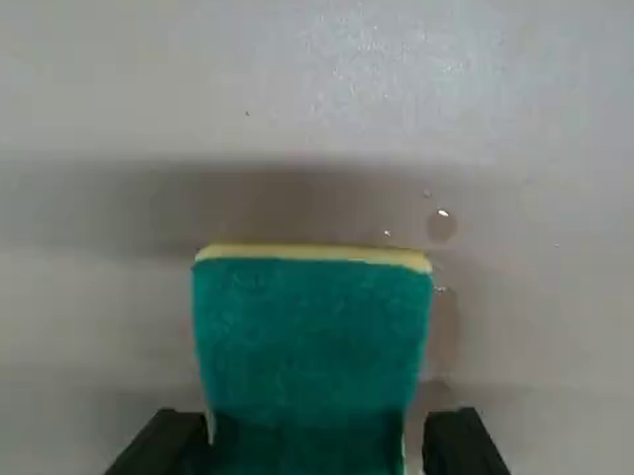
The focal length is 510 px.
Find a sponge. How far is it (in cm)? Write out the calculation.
Position in the image: (311, 333)
Edges: (209, 407), (405, 408)
Apparent size = √((405 - 209)² + (408 - 407)²) = 196 px
Actual size ≈ 5.7 cm
Distance from the camera = focal length × actual size / apparent size = 510 × 5.7 / 196 = 14.8 cm
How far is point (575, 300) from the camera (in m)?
0.173
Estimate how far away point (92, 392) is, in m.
0.177
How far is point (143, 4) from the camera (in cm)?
14.9
